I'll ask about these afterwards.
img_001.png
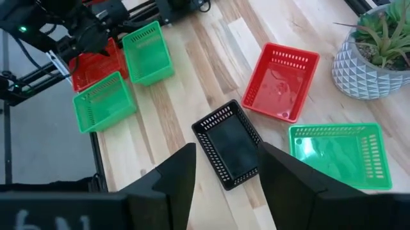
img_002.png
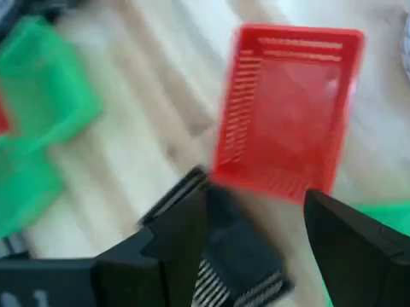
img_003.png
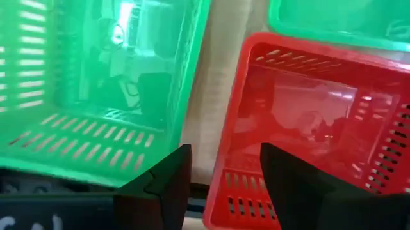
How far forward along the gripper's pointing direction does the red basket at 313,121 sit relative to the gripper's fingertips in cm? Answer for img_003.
5.8

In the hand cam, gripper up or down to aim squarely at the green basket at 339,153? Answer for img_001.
down

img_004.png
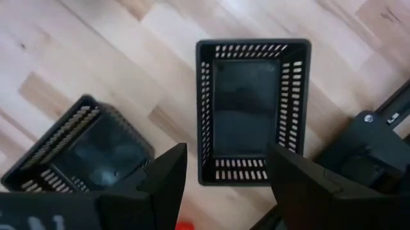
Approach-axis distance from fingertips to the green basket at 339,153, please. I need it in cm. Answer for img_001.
26.7

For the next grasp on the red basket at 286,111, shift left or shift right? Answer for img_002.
right

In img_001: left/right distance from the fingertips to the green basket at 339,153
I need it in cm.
right by 25.7

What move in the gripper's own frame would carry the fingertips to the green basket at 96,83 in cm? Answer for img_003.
left by 9.2, up by 2.7, forward by 5.6

